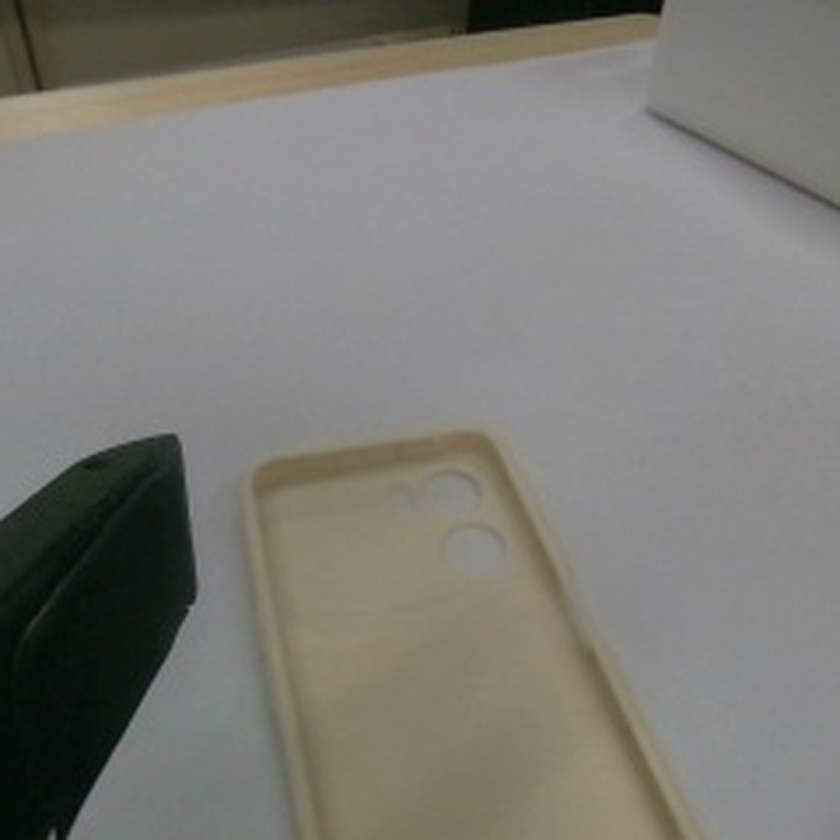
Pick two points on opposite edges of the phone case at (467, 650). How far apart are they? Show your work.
Actual size ≈ 8.3 cm
Opposite edges: (270, 682), (591, 631)
Size in pixels = sqrt((591 - 270)^2 + (682 - 631)^2) = 325 px
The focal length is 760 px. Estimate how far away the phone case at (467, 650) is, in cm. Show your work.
Distance = focal length * actual size / size in pixels = 760 * 8.3 / 325 = 19.4 cm
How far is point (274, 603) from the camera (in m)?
0.20
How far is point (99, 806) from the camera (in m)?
0.16
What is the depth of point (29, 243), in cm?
30.0
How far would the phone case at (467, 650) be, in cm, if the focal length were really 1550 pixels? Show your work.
Distance = focal length * actual size / size in pixels = 1550 * 8.3 / 325 = 39.6 cm
